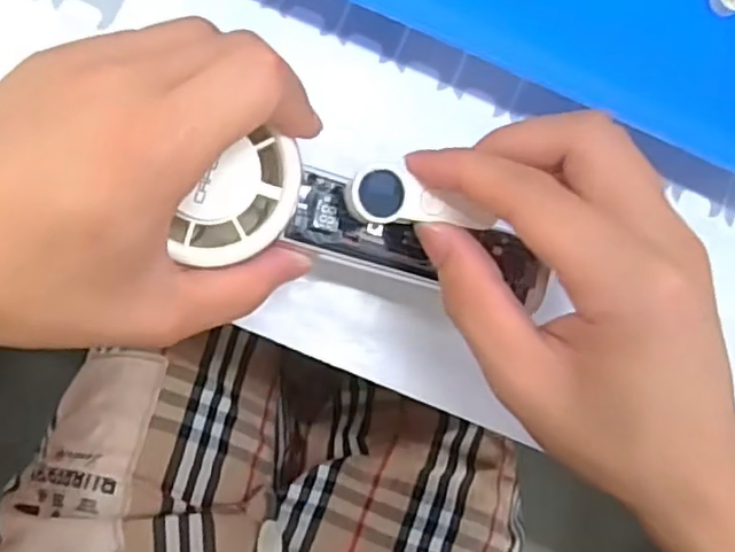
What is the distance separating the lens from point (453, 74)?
0.304m

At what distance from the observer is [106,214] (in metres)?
0.193

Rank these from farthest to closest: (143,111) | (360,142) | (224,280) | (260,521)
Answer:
(260,521)
(360,142)
(224,280)
(143,111)

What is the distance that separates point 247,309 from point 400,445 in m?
0.261

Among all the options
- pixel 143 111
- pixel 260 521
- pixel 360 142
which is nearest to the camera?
pixel 143 111

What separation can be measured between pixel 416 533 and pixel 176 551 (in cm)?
14.3

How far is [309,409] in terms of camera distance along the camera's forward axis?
21.90 inches

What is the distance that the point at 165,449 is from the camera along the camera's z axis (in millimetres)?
453

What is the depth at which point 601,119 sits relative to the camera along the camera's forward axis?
0.697 ft

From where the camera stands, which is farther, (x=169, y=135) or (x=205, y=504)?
(x=205, y=504)

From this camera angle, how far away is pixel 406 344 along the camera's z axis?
0.968 ft

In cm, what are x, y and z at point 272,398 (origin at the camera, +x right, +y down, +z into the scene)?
(-6.4, 8.2, 51.0)

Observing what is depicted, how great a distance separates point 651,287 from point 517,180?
0.152ft

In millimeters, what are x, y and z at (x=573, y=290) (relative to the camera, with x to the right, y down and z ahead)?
(56, 4, 202)

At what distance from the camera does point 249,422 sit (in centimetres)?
48.9

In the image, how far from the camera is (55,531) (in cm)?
44.0

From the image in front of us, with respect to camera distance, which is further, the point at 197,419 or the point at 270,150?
the point at 197,419

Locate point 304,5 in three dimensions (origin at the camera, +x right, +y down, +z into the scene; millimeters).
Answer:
(-26, -110, 295)

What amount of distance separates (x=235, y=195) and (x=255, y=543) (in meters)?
0.274

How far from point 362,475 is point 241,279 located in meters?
0.276

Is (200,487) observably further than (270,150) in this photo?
Yes

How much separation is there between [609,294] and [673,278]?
0.017 m

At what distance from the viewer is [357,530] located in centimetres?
47.2
